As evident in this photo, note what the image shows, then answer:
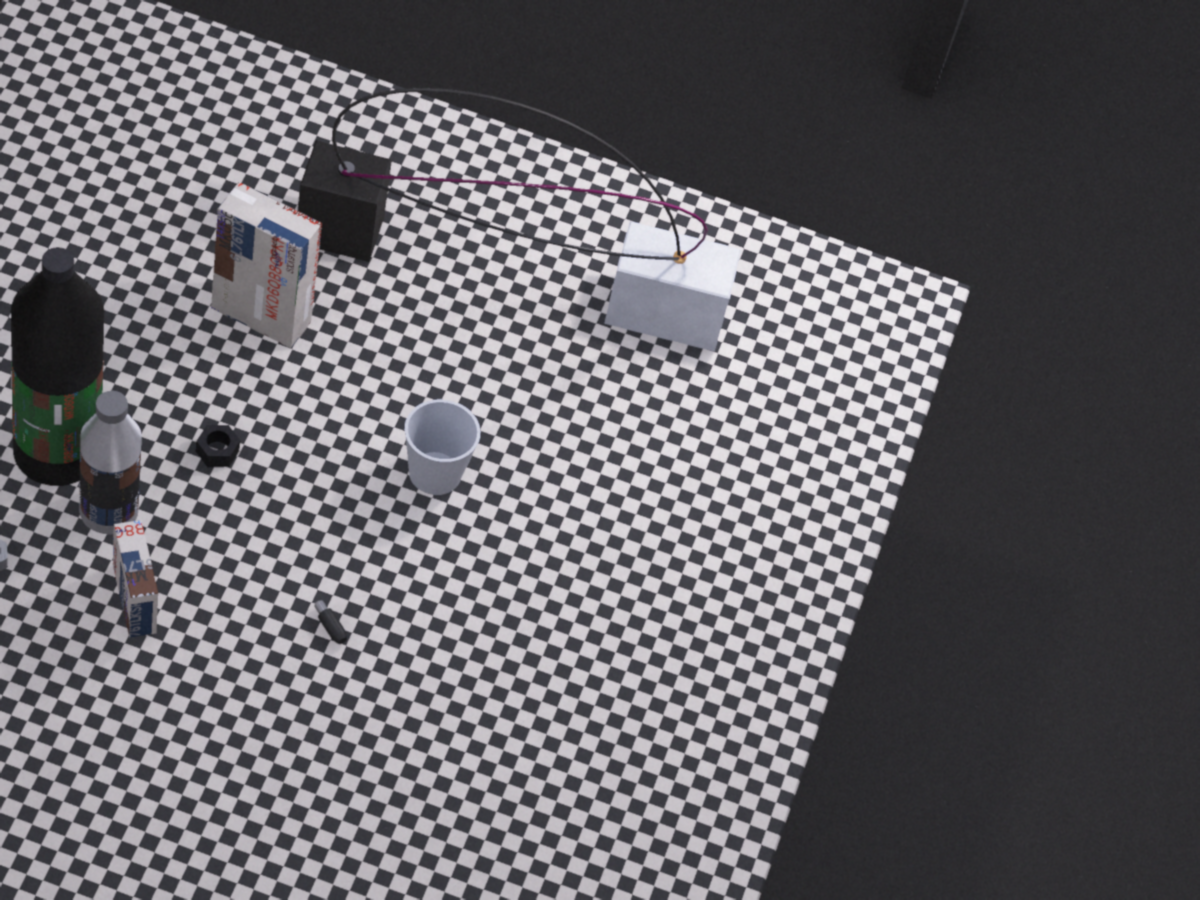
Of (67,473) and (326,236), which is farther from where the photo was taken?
(326,236)

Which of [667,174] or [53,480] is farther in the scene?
[667,174]

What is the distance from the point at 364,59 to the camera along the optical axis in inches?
175.79

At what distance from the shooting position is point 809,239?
3.59 meters

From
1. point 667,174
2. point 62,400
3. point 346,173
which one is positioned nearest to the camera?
point 62,400

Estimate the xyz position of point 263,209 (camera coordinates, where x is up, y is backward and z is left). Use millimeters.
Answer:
(242, -3290, 339)

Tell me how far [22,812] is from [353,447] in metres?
0.53

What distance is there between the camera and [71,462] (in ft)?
10.62

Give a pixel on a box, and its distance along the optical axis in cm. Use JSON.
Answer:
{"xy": [265, 264], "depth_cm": 331.5}

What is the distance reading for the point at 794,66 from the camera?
179.83 inches

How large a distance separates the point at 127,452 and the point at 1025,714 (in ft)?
4.41

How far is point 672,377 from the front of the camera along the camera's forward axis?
3451mm

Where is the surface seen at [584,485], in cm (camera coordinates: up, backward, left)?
(-3.6, -335.5, 1.6)

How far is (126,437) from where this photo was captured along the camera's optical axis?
3.13 metres

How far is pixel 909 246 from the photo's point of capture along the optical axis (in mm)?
4408

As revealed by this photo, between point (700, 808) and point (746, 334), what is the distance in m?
0.58

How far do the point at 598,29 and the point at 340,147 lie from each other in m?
1.18

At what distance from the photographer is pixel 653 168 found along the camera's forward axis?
442.5 centimetres
